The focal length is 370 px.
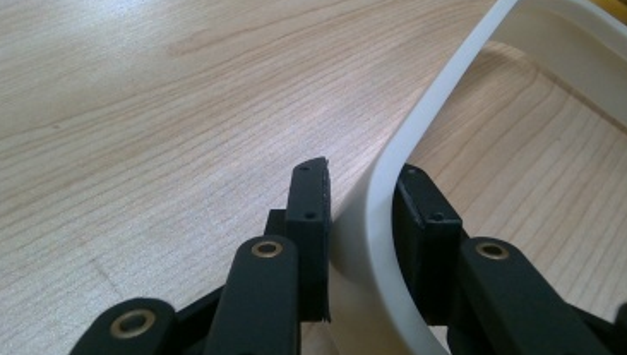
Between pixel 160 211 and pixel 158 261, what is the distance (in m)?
0.015

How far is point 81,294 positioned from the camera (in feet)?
0.330

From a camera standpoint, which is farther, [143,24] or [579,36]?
[579,36]

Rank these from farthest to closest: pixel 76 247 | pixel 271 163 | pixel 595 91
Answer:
pixel 595 91 → pixel 271 163 → pixel 76 247

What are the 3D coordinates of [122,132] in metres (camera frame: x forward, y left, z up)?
(0.122, 0.062, 0.015)

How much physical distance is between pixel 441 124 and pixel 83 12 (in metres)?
0.146

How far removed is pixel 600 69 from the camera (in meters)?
0.172

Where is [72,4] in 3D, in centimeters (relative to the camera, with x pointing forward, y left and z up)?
(13.8, 9.0, 6.5)

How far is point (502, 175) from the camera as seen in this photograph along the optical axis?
15.0 cm

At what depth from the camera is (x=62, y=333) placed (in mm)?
96

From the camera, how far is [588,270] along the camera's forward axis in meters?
0.141

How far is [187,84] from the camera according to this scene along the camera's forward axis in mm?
135

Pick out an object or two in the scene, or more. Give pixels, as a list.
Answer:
- ring (475, 59)

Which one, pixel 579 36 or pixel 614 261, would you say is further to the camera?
pixel 579 36

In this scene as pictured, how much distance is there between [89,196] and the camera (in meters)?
0.111

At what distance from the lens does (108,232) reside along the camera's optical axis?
0.108 meters

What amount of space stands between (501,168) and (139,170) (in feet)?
0.449

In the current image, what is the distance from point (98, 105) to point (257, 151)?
0.179ft
